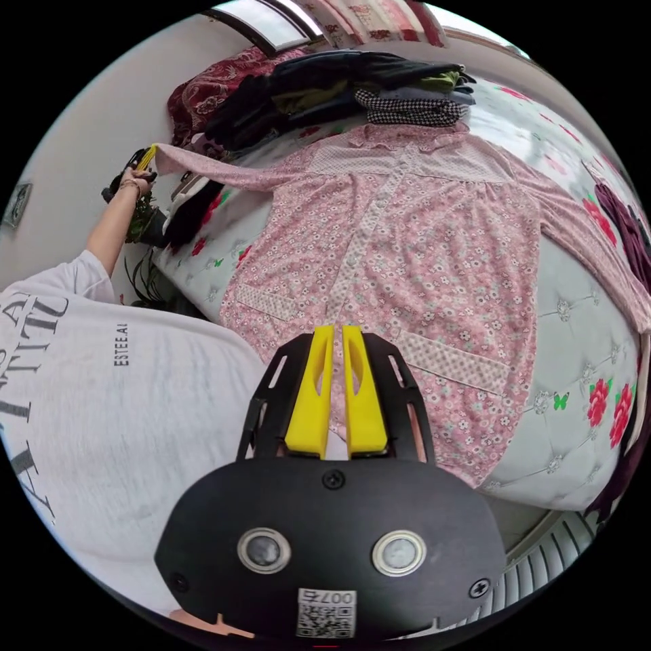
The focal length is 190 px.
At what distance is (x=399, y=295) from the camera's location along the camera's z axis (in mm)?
217

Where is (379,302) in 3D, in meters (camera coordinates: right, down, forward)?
(0.065, -0.038, 0.230)

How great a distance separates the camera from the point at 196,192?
17.38 inches

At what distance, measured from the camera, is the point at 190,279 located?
1.490 feet

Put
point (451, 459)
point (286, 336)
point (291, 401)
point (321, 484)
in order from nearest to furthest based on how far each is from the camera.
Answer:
1. point (321, 484)
2. point (291, 401)
3. point (451, 459)
4. point (286, 336)

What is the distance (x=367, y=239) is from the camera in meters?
0.24

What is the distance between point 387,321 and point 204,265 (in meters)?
0.48

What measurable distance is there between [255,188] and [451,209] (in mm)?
426

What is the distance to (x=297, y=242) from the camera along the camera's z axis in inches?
11.98

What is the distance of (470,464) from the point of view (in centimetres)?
15.6

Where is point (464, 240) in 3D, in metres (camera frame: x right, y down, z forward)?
(0.180, -0.121, 0.194)

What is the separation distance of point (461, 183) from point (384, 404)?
348 millimetres

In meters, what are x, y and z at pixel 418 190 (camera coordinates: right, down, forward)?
(0.141, -0.218, 0.226)

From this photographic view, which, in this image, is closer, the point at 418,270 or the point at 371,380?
the point at 371,380

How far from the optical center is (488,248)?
0.595 feet

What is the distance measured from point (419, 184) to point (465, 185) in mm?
77

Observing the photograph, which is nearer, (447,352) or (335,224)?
(447,352)

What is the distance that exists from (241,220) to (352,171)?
0.954 feet

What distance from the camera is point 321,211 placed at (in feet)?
0.97

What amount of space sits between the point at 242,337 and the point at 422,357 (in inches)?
11.15

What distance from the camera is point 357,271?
24.2cm

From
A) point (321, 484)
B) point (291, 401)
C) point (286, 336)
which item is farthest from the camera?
point (286, 336)

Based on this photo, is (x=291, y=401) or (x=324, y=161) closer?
(x=291, y=401)
